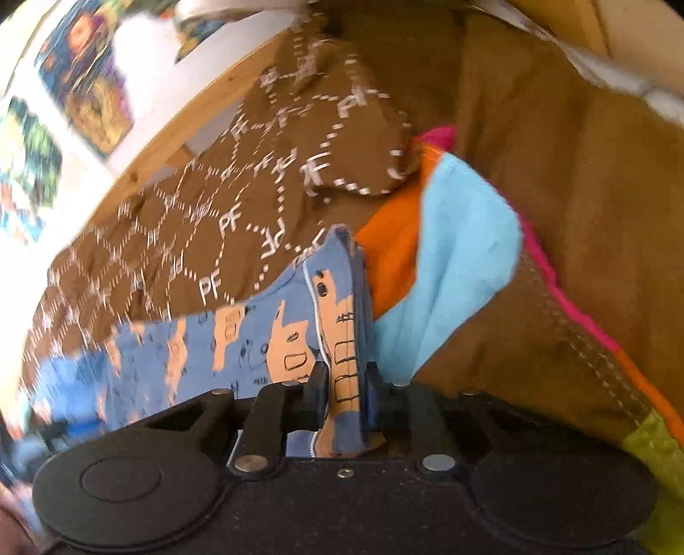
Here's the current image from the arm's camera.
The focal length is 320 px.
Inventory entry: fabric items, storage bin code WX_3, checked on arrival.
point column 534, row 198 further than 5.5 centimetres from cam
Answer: Yes.
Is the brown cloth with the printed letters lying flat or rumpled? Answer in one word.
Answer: Rumpled
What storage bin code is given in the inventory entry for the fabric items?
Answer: The storage bin code is WX_3.
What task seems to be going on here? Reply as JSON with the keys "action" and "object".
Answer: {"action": "gripping and handling", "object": "blue patterned cloth item"}
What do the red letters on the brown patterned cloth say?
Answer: The letters are white, not red; they say PF.
